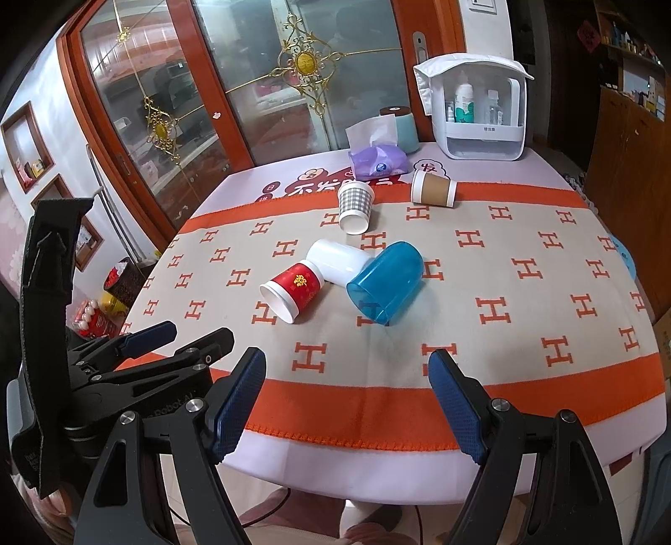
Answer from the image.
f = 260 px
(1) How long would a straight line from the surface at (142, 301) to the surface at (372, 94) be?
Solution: 96.6 centimeters
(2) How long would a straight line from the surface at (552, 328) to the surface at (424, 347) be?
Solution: 21.1 centimeters
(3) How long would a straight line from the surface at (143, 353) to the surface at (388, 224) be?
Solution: 46.7 centimeters
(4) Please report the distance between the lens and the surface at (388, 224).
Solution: 50.7 centimeters
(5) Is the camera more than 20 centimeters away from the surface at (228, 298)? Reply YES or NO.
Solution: YES
